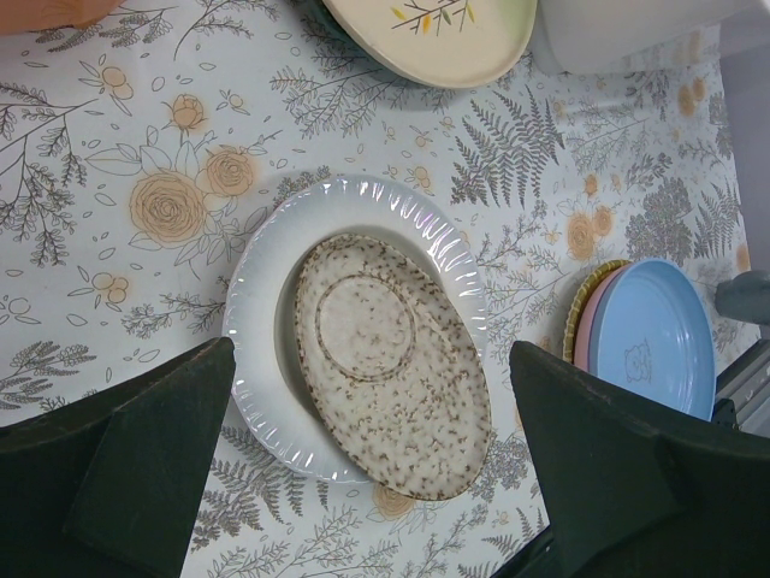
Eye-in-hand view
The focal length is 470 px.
How long would the speckled plate at (389,360) be if I held it up to a ruler? Measure in cm.

17.3 cm.

So how far away from us is the cream plate at (386,211) in this picture? Measure in cm.

29.4 cm.

